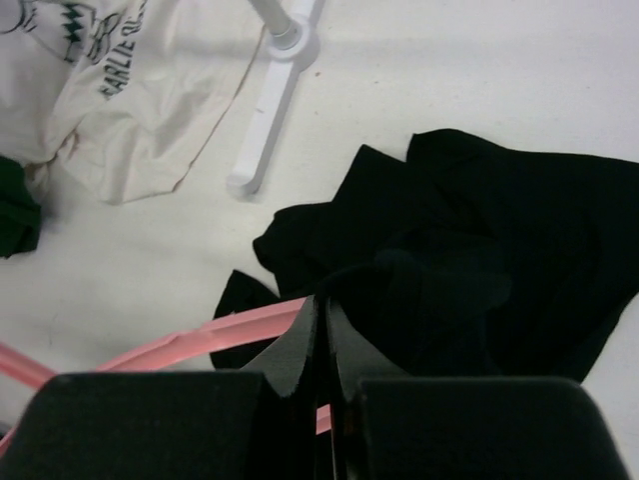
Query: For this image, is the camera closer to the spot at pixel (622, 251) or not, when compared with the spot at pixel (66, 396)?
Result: nope
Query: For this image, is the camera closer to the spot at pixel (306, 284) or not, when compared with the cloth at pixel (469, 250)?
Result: nope
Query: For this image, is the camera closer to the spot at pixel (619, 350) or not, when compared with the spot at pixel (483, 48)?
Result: yep
